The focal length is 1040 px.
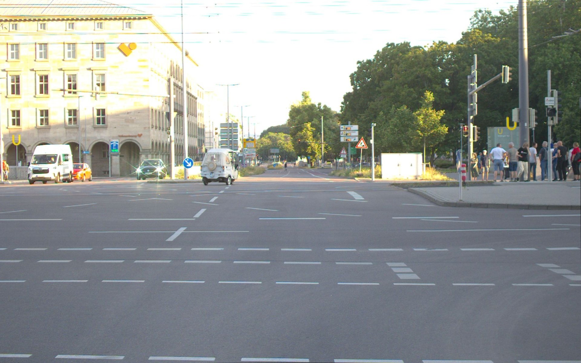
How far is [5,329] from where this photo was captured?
29.9ft

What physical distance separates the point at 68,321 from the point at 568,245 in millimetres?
9798

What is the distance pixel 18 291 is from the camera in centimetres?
1165

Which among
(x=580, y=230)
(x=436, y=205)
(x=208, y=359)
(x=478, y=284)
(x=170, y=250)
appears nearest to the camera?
(x=208, y=359)

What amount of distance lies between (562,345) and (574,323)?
108 cm

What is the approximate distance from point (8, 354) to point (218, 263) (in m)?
6.61

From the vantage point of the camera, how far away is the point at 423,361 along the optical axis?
315 inches

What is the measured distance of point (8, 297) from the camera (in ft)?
36.5

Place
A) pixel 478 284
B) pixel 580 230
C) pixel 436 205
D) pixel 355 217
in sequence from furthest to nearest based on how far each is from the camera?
pixel 436 205
pixel 355 217
pixel 580 230
pixel 478 284

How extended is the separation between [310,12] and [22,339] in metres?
31.6

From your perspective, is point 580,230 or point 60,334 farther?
point 580,230

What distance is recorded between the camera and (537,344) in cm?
869

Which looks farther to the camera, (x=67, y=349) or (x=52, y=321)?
(x=52, y=321)

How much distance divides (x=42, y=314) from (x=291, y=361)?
3.20m

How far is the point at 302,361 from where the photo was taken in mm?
7900

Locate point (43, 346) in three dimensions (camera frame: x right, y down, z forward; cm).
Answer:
(-198, 135, 835)

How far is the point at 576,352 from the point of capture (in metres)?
8.42

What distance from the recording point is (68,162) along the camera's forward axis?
7066 cm

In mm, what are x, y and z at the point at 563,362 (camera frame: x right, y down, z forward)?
(2126, 1419, 8012)

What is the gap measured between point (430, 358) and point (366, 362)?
533mm

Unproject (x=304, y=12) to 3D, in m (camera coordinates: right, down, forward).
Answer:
(0.60, -6.18, 39.04)

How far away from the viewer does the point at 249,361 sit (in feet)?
26.2
